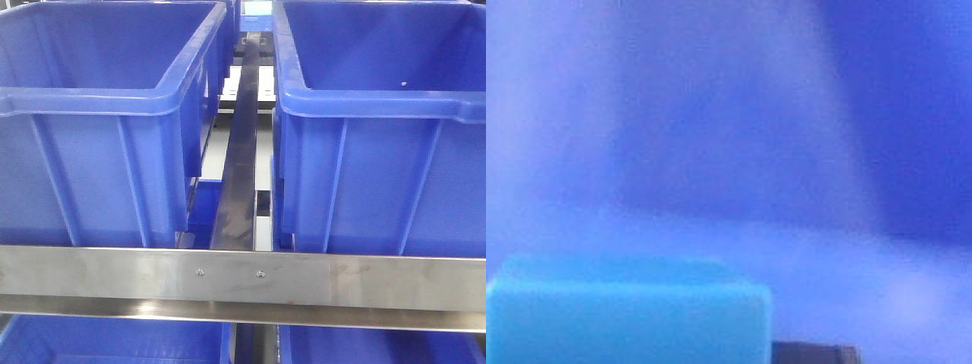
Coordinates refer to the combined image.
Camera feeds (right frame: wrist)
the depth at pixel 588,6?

about 55.0 cm

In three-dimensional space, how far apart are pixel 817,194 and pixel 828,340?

about 28.6 cm

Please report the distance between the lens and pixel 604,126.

about 47.5 cm

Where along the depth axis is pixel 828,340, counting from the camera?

about 20.5 cm

